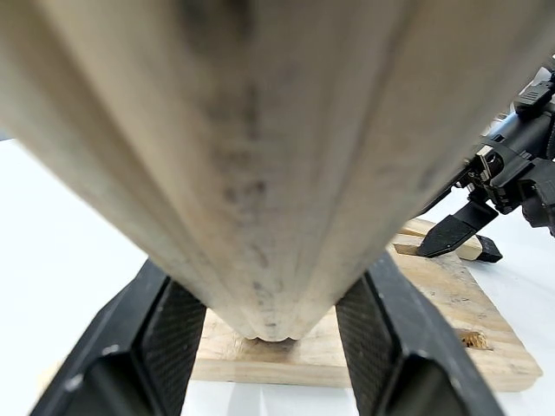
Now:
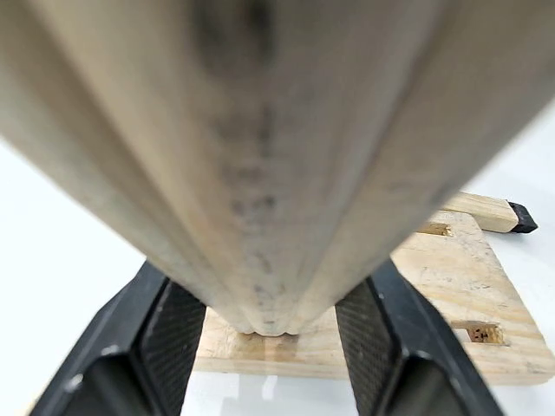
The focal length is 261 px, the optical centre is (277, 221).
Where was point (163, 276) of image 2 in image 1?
on the gripper
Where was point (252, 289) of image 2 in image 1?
moved
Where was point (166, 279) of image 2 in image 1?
on the gripper
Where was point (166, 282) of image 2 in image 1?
on the gripper
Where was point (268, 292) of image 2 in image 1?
moved
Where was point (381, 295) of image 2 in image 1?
on the gripper
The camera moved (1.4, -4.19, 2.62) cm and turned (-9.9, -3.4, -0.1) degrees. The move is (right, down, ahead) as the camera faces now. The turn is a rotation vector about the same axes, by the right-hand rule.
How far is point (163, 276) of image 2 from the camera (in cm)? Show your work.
Same point in image 1: it moves with the camera, so can't triangulate
Estimated depth ≈ 6.5 cm
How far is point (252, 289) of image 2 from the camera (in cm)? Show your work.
Same point in image 1: it moved, so can't triangulate
Estimated depth ≈ 6.5 cm
